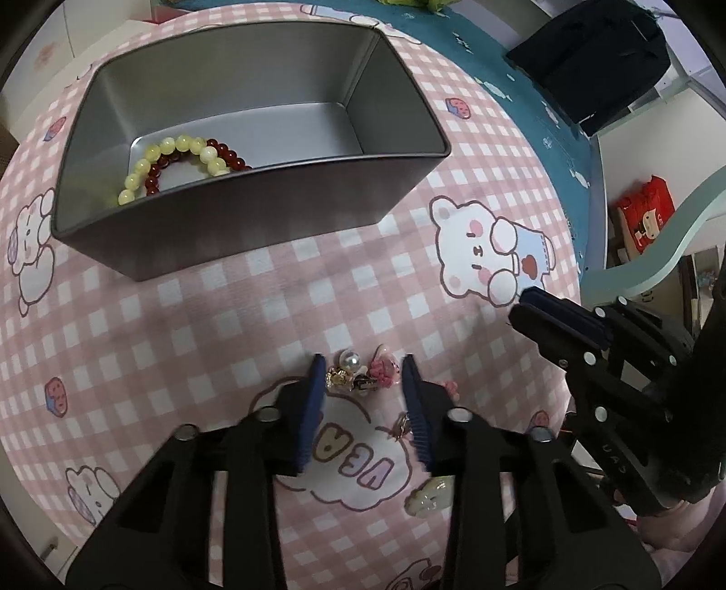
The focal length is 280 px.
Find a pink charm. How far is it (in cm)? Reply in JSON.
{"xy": [384, 369], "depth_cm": 14.0}
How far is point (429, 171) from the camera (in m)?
0.10
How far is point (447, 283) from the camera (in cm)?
16.2
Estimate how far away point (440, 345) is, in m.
0.15
